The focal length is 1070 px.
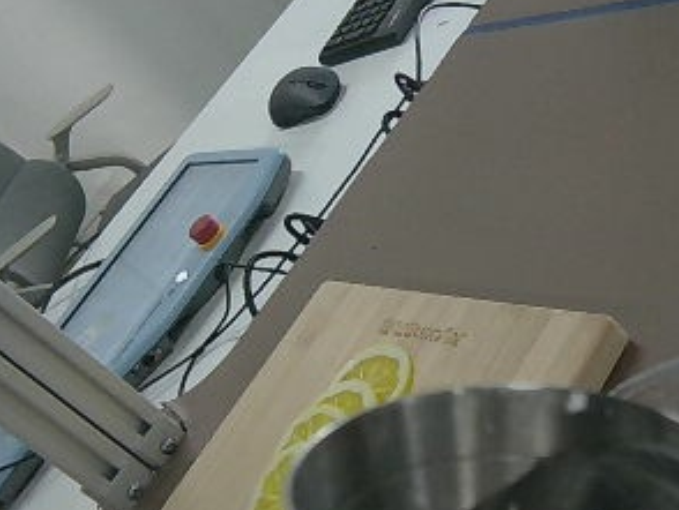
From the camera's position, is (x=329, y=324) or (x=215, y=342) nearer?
(x=329, y=324)

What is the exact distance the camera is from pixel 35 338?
24.64 inches

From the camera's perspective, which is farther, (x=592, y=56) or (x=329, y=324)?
(x=592, y=56)

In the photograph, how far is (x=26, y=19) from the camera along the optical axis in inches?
101.94

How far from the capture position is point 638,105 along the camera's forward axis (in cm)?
60.2

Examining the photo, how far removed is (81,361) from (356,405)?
7.35 inches

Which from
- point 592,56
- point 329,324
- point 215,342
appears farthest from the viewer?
point 215,342

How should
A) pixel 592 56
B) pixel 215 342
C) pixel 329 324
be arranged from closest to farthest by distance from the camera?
pixel 329 324
pixel 592 56
pixel 215 342

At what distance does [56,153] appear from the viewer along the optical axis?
2.50 m

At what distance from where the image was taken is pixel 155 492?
25.63 inches

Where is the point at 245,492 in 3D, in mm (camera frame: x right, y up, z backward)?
(-49, -126, -572)

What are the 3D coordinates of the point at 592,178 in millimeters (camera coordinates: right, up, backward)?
(139, 42, -583)

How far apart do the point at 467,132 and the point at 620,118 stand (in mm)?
131

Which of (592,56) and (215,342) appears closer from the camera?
(592,56)

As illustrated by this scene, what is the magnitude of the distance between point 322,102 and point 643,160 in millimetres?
643

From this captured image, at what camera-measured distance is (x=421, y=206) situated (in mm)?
689

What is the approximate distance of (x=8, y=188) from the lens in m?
2.38

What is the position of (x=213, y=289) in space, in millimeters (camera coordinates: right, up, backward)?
(-119, -33, -1034)

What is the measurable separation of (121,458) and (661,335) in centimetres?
34.0

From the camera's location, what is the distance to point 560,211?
58.3 cm

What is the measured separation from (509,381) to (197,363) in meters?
0.51

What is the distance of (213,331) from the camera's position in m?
0.98

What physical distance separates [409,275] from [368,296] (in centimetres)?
3.3
